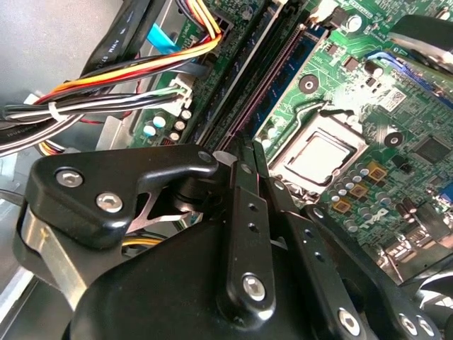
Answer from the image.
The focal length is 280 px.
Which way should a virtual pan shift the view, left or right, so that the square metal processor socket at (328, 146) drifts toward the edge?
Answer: left
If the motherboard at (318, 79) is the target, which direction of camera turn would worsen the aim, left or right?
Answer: left
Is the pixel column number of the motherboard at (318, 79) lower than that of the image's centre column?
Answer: no
